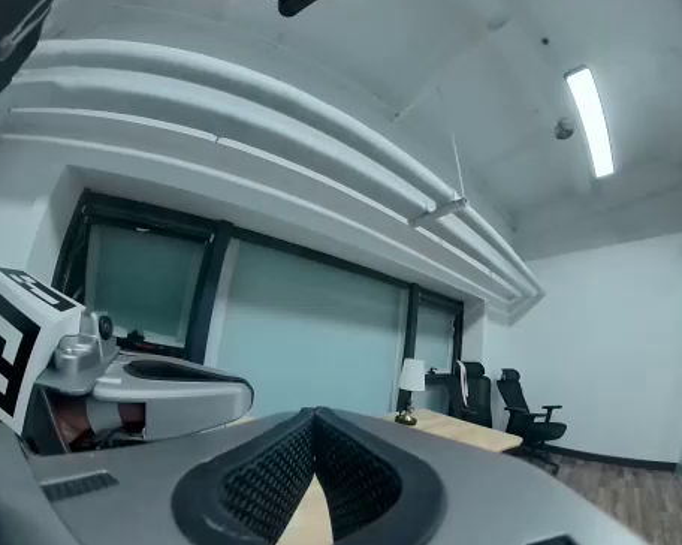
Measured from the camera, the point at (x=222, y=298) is 123.5 cm away.
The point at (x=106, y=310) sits 90.7 cm from the camera.
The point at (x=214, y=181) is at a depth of 103.8 cm.
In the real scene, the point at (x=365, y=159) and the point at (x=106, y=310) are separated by 172.4 cm, point to point.
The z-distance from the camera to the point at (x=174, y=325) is 105.8 cm.
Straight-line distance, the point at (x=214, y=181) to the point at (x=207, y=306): 67.3 cm.
